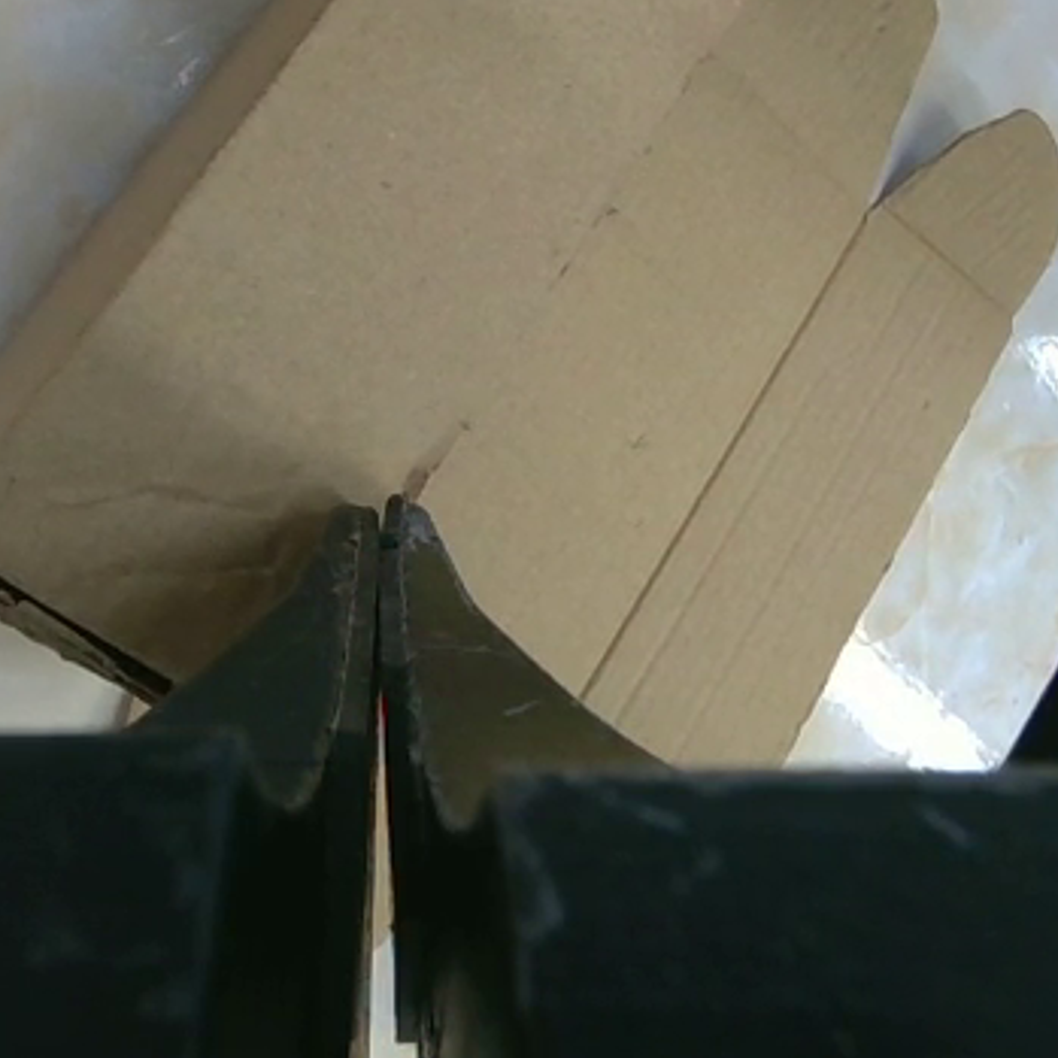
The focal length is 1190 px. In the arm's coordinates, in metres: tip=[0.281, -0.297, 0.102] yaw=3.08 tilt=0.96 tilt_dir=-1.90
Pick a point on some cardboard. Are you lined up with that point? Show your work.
Cardboard: at (510, 237)
Spot straight below the gripper: (230, 500)
Offset right in the picture: about 0.019 m
Offset up in the picture: about 0.038 m
Picture right, in the arm's axes = (cos(yaw), sin(yaw)) = (cos(3.08), sin(3.08)) = (-0.998, 0.062)
Picture up, in the arm's axes = (-sin(yaw), cos(yaw)) = (-0.062, -0.998)
Move = offset right * picture right + offset up * picture up = 0.019 * (-0.998, 0.062) + 0.038 * (-0.062, -0.998) = (-0.021, -0.037) m
Target = tip + move = (0.281, -0.297) + (-0.021, -0.037) = (0.260, -0.334) m
Distance to move = sqrt((-0.021)^2 + (-0.037)^2) = 0.043 m
Lined up (within 0.02 m)? 0.043 >= 0.02, so no
